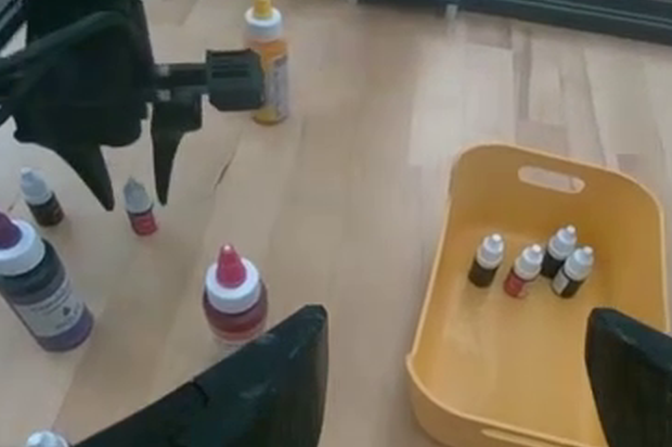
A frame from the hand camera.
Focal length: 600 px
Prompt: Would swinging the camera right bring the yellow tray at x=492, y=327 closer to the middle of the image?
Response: yes

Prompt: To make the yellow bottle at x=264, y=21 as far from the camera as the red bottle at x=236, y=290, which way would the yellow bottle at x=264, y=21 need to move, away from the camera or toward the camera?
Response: toward the camera

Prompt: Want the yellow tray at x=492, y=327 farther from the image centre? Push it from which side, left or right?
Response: left

